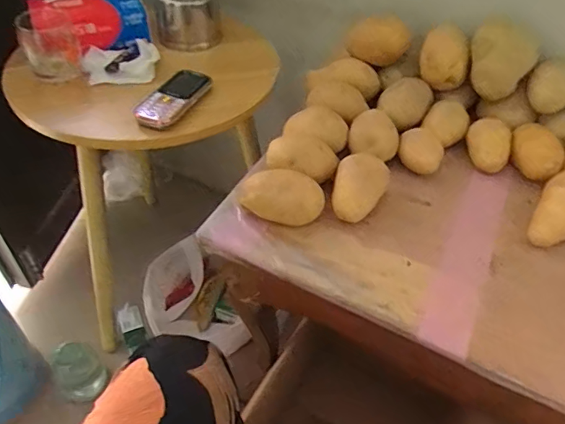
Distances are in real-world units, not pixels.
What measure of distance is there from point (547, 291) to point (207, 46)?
577 mm

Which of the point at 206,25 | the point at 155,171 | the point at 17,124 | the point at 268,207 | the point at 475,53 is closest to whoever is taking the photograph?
the point at 268,207

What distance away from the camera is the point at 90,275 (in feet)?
3.82

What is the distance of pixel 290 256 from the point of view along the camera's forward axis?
0.50 meters

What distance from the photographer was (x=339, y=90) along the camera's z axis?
0.62m

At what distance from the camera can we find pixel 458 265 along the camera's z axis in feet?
1.65

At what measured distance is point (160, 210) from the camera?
4.119ft

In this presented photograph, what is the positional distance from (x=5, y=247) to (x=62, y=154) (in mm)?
214

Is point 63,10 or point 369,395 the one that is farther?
point 369,395

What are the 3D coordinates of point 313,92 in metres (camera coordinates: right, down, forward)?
(0.041, -0.160, 0.644)

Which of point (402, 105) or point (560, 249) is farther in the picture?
point (402, 105)

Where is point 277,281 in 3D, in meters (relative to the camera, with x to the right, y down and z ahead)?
(-0.005, 0.074, 0.511)

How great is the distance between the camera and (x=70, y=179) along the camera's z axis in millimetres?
1032

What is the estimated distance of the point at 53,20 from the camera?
657mm

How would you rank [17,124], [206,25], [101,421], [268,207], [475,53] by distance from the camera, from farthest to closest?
[17,124], [206,25], [475,53], [268,207], [101,421]

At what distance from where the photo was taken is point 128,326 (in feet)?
2.79

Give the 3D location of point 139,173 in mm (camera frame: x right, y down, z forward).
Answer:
(-363, -97, 1217)

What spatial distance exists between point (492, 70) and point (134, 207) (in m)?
0.91

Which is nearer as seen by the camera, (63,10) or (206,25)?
(63,10)

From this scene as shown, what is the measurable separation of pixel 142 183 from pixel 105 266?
22.9 centimetres

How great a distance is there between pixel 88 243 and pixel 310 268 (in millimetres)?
821

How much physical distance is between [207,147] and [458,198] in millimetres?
756

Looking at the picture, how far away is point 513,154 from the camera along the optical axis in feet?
1.95
